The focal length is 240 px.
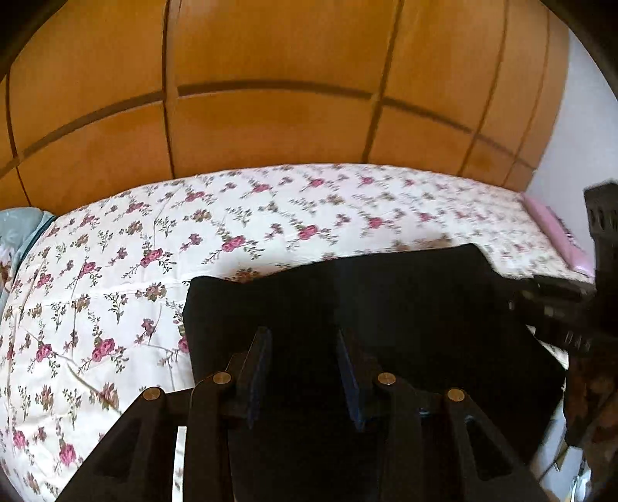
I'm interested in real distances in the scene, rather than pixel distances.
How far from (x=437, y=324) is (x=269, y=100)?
399 mm

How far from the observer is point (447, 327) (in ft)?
0.520

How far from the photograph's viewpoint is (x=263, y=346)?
103 millimetres

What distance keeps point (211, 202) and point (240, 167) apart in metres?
0.147

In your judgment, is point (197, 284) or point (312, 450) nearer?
point (312, 450)

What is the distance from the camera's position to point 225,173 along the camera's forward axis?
0.354 metres

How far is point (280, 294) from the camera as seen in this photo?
0.572ft

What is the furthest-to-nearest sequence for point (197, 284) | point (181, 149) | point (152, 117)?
point (181, 149) → point (152, 117) → point (197, 284)

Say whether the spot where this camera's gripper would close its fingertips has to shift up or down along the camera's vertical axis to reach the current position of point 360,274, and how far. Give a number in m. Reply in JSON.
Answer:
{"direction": "up", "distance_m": 0.029}

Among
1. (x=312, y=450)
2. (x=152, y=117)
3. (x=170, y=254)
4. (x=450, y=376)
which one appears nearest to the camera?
(x=312, y=450)

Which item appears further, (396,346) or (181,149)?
(181,149)

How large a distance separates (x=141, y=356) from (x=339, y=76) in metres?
0.485

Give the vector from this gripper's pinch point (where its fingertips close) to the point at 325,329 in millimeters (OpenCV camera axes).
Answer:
(16, 7, 27)

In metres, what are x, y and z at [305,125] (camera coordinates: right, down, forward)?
(0.004, -0.259, 0.381)

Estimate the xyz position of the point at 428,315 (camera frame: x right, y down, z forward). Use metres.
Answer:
(0.099, 0.038, 0.166)

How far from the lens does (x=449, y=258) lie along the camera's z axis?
0.673 feet

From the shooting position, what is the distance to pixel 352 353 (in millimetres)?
95

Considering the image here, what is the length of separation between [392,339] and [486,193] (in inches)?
21.19

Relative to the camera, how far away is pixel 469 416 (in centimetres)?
5.2

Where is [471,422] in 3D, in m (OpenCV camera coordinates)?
(0.055, 0.051, 0.050)

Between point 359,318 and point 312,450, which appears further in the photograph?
point 359,318

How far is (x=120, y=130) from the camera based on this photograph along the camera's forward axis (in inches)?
10.29

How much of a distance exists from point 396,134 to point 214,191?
1.319 ft

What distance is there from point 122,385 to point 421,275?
0.892 feet

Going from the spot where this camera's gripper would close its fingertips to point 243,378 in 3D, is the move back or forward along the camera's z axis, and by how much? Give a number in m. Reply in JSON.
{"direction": "back", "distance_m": 0.053}

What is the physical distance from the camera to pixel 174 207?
0.932 feet

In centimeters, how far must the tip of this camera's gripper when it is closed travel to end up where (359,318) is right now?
5.3
